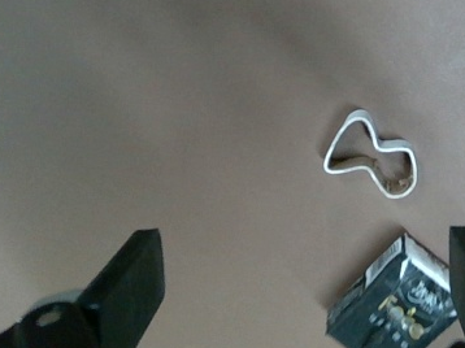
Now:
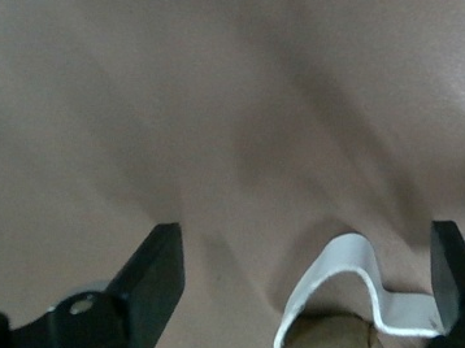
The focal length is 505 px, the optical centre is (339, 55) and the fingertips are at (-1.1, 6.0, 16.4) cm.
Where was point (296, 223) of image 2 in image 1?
[329, 108]
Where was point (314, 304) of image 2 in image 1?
[342, 151]
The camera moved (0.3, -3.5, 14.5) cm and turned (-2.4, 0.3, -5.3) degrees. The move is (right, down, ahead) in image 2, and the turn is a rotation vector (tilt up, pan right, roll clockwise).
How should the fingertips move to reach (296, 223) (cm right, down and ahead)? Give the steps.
Match in image 1: (329, 108)
Lens distortion: small
Corrected for the turn = (329, 108) rotated by (2.4, -0.3, 5.3) degrees = (323, 85)
Parallax in y = 85 − 223 = -138 px
Pixels from centre = 85 − 55 = 30 px
Depth = (focal length × move down − pixels from centre × move ahead) / parallax = (505 × (-3.5) − 30 × 14.5) / (-138) = (-1767.5 − 435) / (-138) = -2202.5 / (-138) = 16.0 cm
Right of the camera = (x − centre x) × depth / focal length = (296 − 339) × 16.0 / 505 = -1.4 cm
Down from the camera = (y − centre y) × depth / focal length = (223 − 55) × 16.0 / 505 = 5.3 cm
From the fingertips = (right, down, depth) − fingertips = (-1.4, 5.3, 16.0) − (-1.1, 6.0, 16.4) = (-0.3, -0.7, -0.4) cm
Between the fingers? yes
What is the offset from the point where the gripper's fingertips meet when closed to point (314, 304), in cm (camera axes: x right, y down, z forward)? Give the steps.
Match in image 1: (342, 151)
Lens distortion: small
Corrected for the turn = (342, 151) rotated by (2.4, -0.3, 5.3) degrees = (332, 129)
Parallax in y = 129 − 304 = -175 px
Pixels from centre = 129 − 55 = 74 px
Depth = (focal length × move down − pixels from centre × move ahead) / parallax = (505 × (-3.5) − 74 × 14.5) / (-175) = (-1767.5 − 1073) / (-175) = -2840.5 / (-175) = 16.2 cm
Right of the camera = (x − centre x) × depth / focal length = (314 − 339) × 16.2 / 505 = -0.8 cm
Down from the camera = (y − centre y) × depth / focal length = (304 − 55) × 16.2 / 505 = 8.0 cm
From the fingertips = (right, down, depth) − fingertips = (-0.8, 8.0, 16.2) − (-1.1, 6.0, 16.4) = (0.3, 2.0, -0.2) cm
Between the fingers? no
